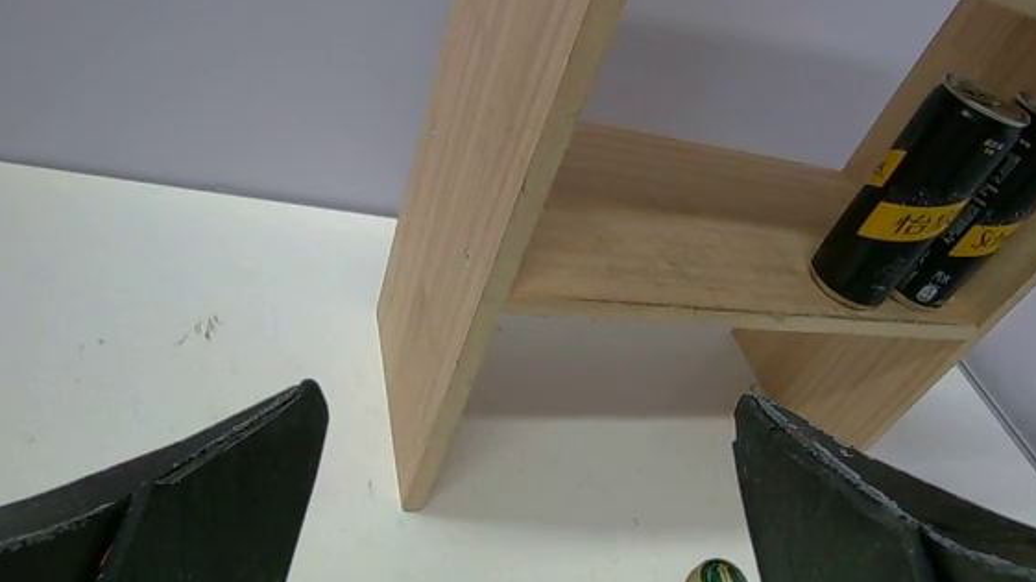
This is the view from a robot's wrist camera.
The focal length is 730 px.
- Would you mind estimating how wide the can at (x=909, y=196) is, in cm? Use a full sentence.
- The true width of the can at (x=909, y=196) is 5.3 cm.
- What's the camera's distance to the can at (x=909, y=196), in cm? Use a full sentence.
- Relative to the camera, the can at (x=909, y=196) sits at a depth of 43.2 cm.
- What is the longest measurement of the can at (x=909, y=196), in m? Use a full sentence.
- Measured end to end, the can at (x=909, y=196) is approximately 0.150 m.
